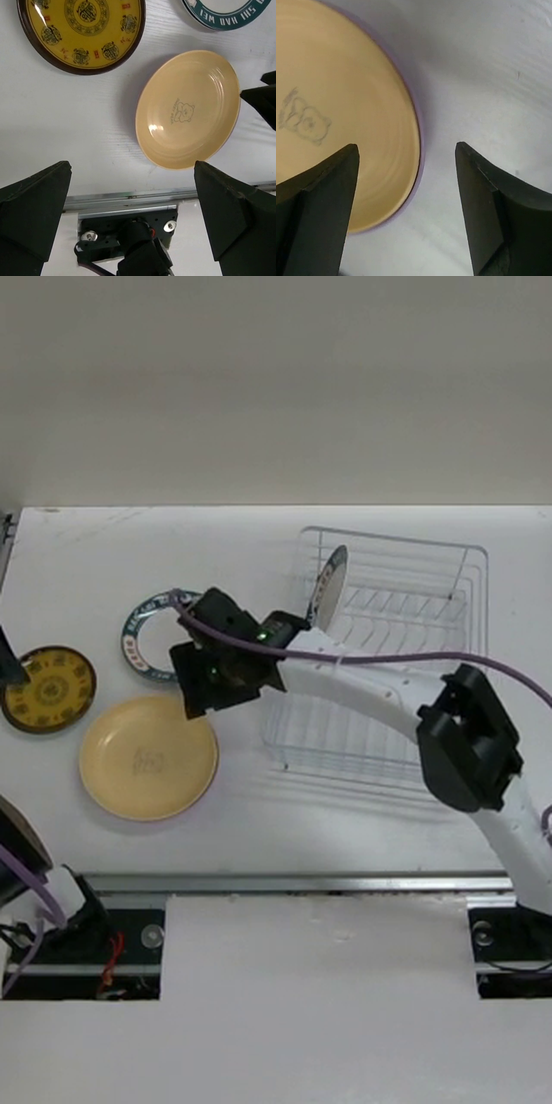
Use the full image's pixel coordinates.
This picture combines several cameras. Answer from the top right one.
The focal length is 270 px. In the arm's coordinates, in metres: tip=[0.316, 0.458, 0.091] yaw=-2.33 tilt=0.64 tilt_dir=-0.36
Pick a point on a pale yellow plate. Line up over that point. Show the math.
Pale yellow plate: at (298, 111)
Where the gripper would land: (422, 128)
Gap right in the image: about -0.115 m
Gap up in the image: about -0.003 m
Image right, in the arm's axes = (cos(yaw), sin(yaw)) = (cos(-2.33), sin(-2.33)) = (-0.688, -0.725)
Image up, in the arm's axes = (-sin(yaw), cos(yaw)) = (0.725, -0.688)
Move = gap right * image right + gap up * image up = -0.115 * (-0.688, -0.725) + (-0.003) * (0.725, -0.688) = (0.077, 0.085) m
Target = tip + move = (0.316, 0.458) + (0.077, 0.085) = (0.393, 0.543) m
Distance to move = sqrt(0.077^2 + 0.085^2) = 0.115 m
Lined up before moving (within 0.02 m)? 0.115 >= 0.02, so no
